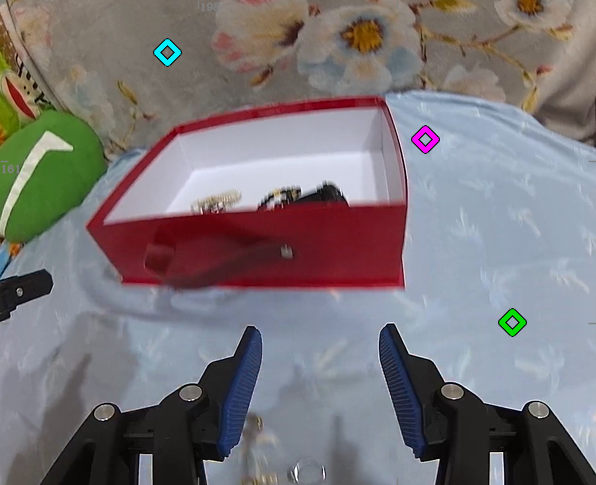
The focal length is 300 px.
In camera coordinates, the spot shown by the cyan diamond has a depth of eighteen inches.
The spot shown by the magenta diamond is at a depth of sixteen inches.
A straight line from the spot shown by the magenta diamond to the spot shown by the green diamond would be twelve inches long.
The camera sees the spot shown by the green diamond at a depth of eight inches.
